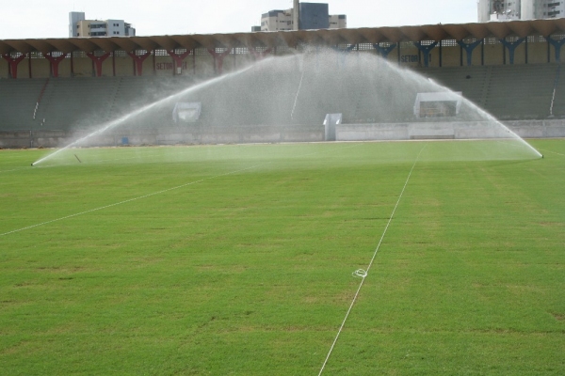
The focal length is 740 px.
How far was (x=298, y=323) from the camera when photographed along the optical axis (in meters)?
6.55

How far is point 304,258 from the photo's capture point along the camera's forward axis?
9.41m

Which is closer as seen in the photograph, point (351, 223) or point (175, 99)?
point (351, 223)

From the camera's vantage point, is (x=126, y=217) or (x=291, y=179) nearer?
(x=126, y=217)

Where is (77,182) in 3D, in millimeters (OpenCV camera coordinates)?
(-5876, -149, 21219)

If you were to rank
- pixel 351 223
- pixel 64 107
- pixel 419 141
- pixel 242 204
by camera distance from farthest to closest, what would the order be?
pixel 64 107 → pixel 419 141 → pixel 242 204 → pixel 351 223

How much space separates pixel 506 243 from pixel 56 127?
5844 centimetres

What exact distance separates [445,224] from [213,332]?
21.4 ft

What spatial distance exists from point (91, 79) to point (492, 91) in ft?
123

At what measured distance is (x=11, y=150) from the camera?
48.7 m

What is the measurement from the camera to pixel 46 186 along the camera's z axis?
2019 cm

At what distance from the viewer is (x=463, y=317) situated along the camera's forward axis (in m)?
6.66

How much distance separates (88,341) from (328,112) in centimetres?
5727

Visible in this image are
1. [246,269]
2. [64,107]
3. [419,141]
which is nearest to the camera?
[246,269]

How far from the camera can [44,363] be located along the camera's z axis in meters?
5.76

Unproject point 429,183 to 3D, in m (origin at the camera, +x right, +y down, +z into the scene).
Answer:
(3.71, -0.11, 18.64)

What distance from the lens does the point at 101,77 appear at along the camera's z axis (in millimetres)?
72500

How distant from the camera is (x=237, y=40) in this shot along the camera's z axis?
69125mm

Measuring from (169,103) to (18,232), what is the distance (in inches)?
2224

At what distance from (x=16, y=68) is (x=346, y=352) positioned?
2938 inches

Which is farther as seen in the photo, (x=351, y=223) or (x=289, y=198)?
(x=289, y=198)

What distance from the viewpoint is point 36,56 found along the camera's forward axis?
246ft

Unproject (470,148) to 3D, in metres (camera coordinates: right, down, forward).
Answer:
(9.60, -2.04, 37.78)
